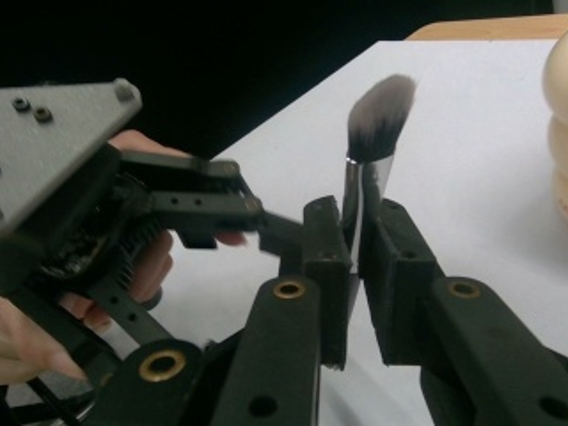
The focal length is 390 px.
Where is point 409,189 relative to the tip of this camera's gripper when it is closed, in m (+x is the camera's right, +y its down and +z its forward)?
(0.080, -0.025, 0.183)

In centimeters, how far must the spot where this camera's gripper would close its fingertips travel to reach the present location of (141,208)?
10.1

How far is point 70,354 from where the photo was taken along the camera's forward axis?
0.474 feet

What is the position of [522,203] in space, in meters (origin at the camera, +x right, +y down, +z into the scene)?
(0.151, -0.006, 0.231)

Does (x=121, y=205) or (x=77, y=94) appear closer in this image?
(x=77, y=94)

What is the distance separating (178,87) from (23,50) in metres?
0.33

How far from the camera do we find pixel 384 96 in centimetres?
7.7

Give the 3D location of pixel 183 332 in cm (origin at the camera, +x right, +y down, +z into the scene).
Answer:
(-7.5, 9.0, 29.7)

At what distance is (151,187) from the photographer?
0.615 feet

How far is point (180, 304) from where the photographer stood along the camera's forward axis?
0.33 meters

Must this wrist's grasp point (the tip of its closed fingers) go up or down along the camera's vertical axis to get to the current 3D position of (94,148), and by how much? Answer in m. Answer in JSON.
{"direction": "up", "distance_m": 0.030}

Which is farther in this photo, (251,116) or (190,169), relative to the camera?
(251,116)

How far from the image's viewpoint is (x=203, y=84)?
1.08 metres

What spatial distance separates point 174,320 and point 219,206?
0.574 feet

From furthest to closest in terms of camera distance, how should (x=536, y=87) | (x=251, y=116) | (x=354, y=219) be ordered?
(x=251, y=116) > (x=536, y=87) > (x=354, y=219)

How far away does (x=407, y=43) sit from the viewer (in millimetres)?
513

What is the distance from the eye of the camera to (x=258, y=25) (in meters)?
1.08

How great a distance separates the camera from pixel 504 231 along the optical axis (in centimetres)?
22.3

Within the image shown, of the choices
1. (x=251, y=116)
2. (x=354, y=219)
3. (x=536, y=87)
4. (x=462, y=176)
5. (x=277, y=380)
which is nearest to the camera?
(x=277, y=380)

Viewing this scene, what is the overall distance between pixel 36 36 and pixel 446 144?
961mm

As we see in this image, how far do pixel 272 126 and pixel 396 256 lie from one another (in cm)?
46.0

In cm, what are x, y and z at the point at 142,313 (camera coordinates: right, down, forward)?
(-5.3, 3.8, 15.0)

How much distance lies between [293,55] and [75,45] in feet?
1.85

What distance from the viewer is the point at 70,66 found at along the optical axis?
94.5 cm

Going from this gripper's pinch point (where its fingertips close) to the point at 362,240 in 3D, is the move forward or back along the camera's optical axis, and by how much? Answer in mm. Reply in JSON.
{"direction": "back", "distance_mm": 20}

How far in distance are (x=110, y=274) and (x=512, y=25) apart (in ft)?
1.74

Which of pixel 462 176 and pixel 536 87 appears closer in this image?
pixel 462 176
